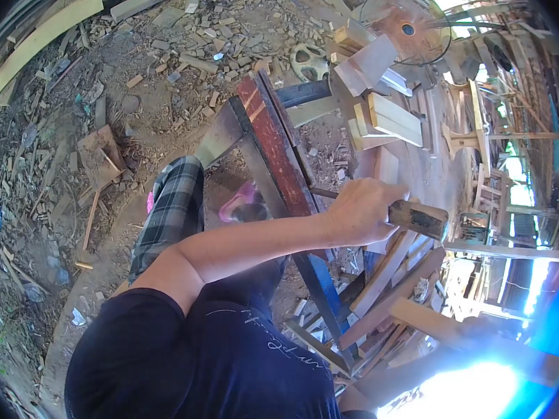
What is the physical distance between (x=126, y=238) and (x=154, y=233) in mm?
540

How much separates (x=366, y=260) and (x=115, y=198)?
1.041 meters

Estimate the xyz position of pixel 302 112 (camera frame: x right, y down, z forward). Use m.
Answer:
(0.101, -0.421, 0.864)

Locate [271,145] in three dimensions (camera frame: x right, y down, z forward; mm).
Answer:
(-13, -108, 352)

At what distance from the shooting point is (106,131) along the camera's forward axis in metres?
0.693

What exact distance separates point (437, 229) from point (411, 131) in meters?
0.498

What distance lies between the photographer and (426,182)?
207.4 cm

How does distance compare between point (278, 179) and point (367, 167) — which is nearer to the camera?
point (278, 179)

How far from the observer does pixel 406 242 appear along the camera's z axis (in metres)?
0.602

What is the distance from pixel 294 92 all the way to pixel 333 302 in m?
0.505

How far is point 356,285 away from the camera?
56.4 centimetres

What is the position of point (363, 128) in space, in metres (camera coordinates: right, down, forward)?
(0.196, -0.190, 0.452)

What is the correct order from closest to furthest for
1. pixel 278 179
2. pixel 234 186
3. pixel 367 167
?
pixel 278 179 → pixel 367 167 → pixel 234 186

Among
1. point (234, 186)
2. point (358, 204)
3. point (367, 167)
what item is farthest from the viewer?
point (234, 186)

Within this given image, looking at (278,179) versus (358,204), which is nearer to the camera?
(358,204)

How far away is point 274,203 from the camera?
439mm

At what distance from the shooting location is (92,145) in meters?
0.664

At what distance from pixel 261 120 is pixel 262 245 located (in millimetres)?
210

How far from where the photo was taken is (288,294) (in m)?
1.209

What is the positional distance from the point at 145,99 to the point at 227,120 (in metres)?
0.773

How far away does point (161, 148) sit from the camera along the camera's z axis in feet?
2.828

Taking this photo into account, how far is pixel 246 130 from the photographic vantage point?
0.369 m
